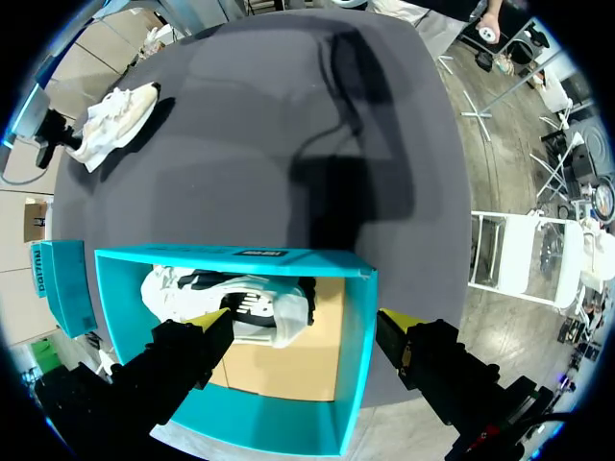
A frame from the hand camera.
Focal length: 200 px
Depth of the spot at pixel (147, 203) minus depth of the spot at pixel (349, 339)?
about 4 inches

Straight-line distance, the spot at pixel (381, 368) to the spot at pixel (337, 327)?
about 5 inches

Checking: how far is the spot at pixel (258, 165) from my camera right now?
about 12 inches

